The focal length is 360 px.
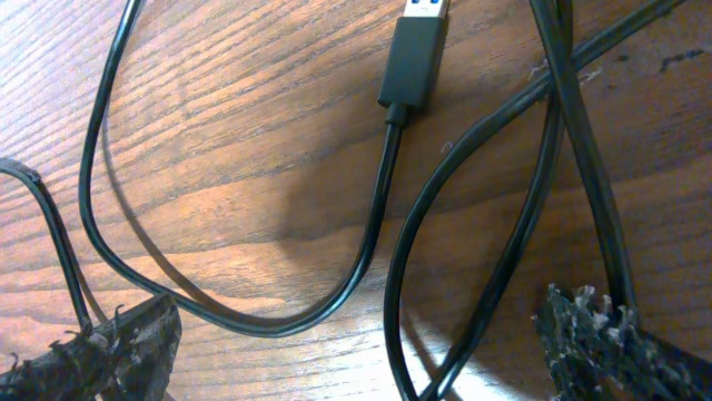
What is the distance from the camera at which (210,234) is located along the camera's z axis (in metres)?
0.149

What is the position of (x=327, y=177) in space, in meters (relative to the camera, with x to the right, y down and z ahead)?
(-0.009, -0.007, 0.127)

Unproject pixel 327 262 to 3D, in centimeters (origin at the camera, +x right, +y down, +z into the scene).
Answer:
(-0.9, 2.2, 12.5)

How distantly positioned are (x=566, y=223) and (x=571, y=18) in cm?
5.5

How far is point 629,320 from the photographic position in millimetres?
86

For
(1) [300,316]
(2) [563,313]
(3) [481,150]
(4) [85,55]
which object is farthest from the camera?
(4) [85,55]

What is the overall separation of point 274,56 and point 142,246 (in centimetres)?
10.5

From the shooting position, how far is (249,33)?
0.144 metres

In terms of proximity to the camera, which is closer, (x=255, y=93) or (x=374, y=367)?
(x=374, y=367)

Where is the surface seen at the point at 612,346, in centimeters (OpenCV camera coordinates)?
(5.0, 2.9, 6.9)

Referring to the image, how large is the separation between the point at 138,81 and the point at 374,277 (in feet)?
0.482

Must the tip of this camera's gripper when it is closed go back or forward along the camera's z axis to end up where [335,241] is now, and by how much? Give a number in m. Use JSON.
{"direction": "forward", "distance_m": 0.030}

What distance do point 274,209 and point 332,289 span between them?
0.037 metres

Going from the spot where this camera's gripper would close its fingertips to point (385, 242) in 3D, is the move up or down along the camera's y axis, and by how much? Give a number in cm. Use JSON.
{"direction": "up", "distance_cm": 2.1}

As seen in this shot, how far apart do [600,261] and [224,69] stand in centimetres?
14.7

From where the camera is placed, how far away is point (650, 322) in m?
0.088

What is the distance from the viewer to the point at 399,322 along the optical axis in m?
0.114

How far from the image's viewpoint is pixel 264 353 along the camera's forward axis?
13.5cm

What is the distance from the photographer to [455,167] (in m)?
0.107

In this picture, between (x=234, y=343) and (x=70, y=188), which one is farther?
(x=70, y=188)

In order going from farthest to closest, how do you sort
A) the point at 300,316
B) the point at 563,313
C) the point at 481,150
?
the point at 300,316 > the point at 481,150 > the point at 563,313

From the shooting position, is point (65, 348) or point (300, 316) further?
point (300, 316)

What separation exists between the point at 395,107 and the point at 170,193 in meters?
0.108

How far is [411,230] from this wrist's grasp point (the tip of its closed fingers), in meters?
0.035

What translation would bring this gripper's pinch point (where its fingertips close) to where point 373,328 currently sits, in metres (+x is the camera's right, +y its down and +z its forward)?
(0.007, 0.007, 0.023)

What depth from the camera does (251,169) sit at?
141 mm

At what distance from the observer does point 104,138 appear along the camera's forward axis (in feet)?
0.594
